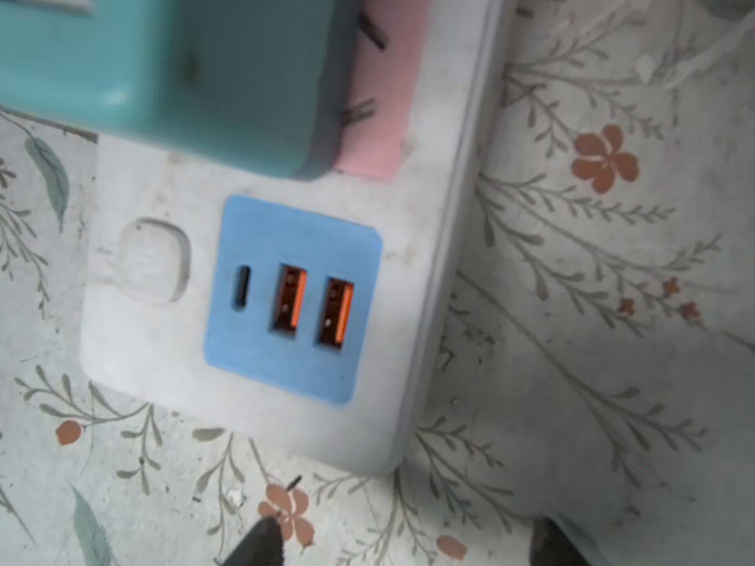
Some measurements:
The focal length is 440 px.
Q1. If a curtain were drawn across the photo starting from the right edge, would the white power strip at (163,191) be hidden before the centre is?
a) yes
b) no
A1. b) no

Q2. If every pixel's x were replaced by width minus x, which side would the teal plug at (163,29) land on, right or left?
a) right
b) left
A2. a) right

